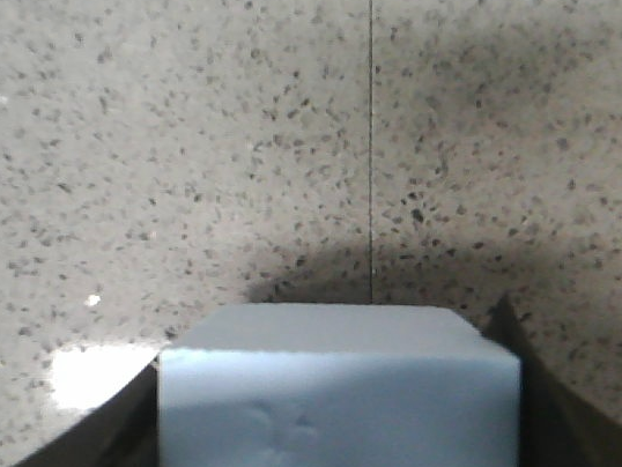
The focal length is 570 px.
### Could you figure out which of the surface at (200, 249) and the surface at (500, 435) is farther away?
The surface at (200, 249)

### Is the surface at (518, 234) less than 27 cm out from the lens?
Yes

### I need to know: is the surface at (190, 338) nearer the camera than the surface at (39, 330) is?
Yes

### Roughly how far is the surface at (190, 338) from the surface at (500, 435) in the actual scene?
Approximately 5.6 cm

